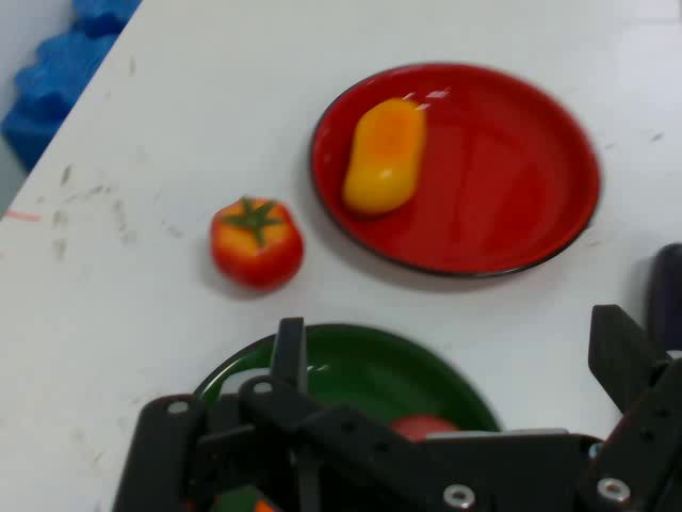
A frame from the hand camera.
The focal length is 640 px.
Of the tomato at (257,240) and the red plate at (507,192), the larger object in real life is the red plate.
In this picture, the tomato at (257,240) is positioned, with respect to the red plate at (507,192), to the left.
Which way the tomato at (257,240) moves to reach the green plate at (373,370), left or right in the image: right.
Vertical direction in the photo, the red plate at (507,192) to the green plate at (373,370): down.
the on-screen vertical direction for getting the tomato at (257,240) to the green plate at (373,370) is down
